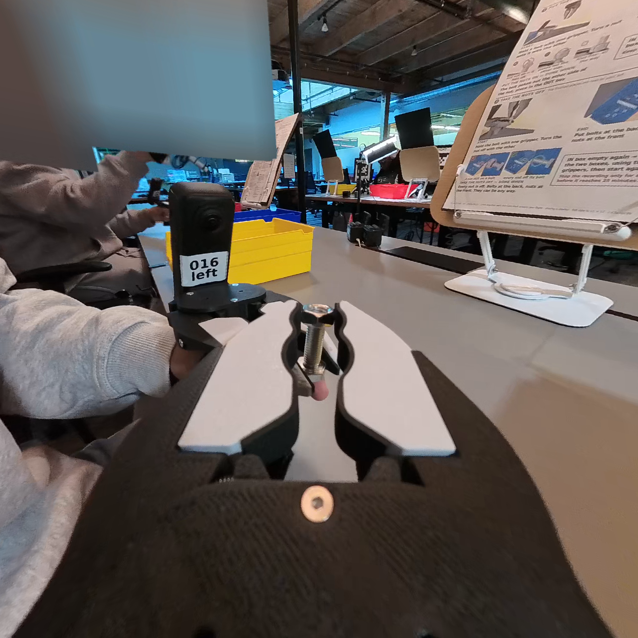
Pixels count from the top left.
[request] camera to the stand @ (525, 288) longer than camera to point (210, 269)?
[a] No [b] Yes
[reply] [b] Yes
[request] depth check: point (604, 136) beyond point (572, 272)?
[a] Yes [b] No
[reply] [b] No
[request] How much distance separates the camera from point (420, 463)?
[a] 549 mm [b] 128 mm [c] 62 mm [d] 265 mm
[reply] [c] 62 mm
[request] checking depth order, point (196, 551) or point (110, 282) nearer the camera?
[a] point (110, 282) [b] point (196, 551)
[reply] [b] point (196, 551)
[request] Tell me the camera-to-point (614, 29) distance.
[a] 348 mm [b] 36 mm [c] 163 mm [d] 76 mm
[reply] [a] 348 mm
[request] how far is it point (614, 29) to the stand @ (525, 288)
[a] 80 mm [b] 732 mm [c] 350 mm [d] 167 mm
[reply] [c] 350 mm
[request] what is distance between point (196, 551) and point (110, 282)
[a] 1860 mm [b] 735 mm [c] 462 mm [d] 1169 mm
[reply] [d] 1169 mm
